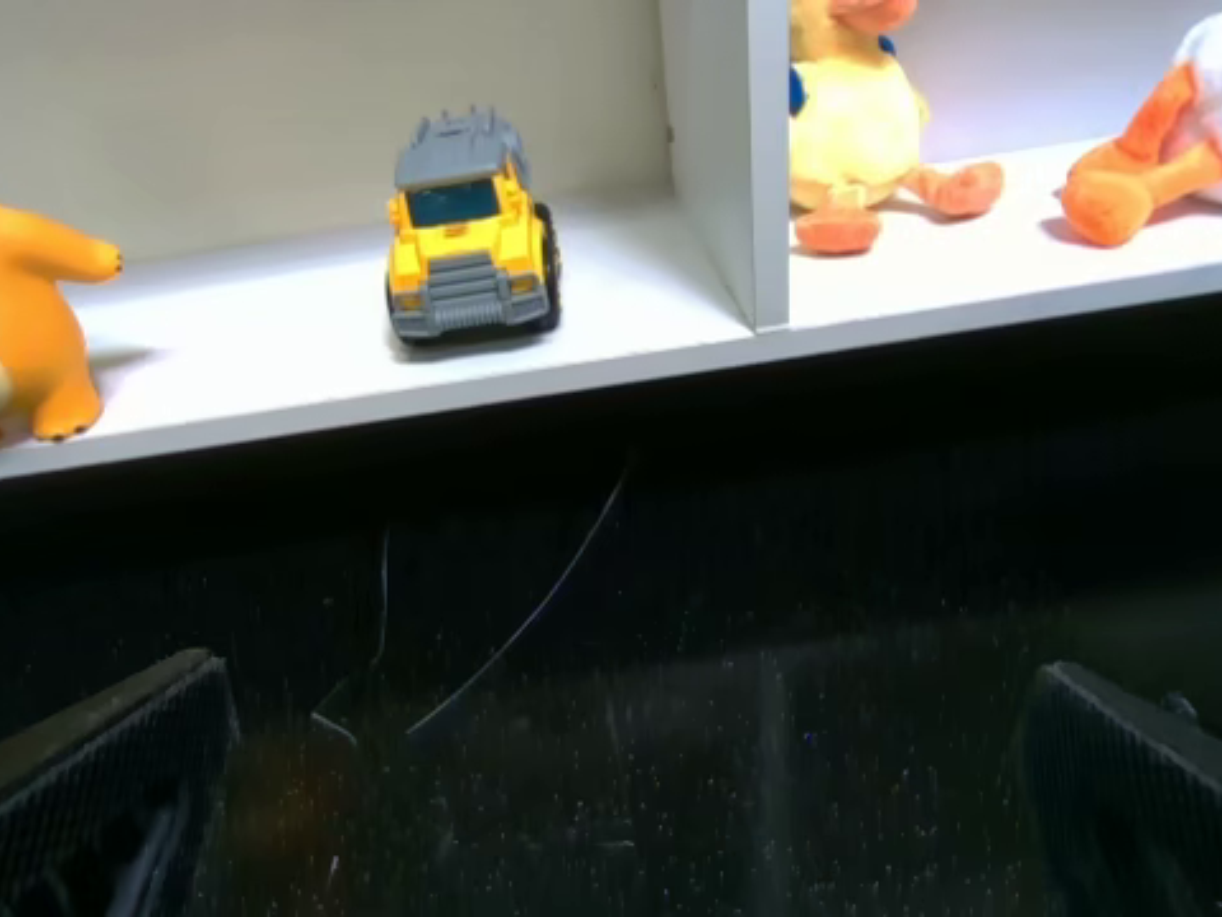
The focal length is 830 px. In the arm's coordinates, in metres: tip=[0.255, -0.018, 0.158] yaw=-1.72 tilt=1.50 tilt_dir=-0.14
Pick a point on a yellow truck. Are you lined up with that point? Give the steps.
Yellow truck: pixel (472, 225)
Spot straight below the gripper: below the picture
Gap right in the picture ≈ -0.051 m
Gap up in the picture ≈ 0.228 m
Picture right, in the arm's axes = (cos(yaw), sin(yaw)) = (cos(-1.72), sin(-1.72)) = (-0.149, -0.989)
Picture up, in the arm's axes = (-sin(yaw), cos(yaw)) = (0.989, -0.149)
Move = gap right × picture right + gap up × picture up = -0.051 × (-0.149, -0.989) + 0.228 × (0.989, -0.149) = (0.233, 0.016) m
Target = tip + move = (0.255, -0.018) + (0.233, 0.016) = (0.488, -0.002) m
Length of the move = √(0.233² + 0.016²) = 0.234 m
Lined up (within 0.02 m)? 0.234 ≥ 0.02, so no
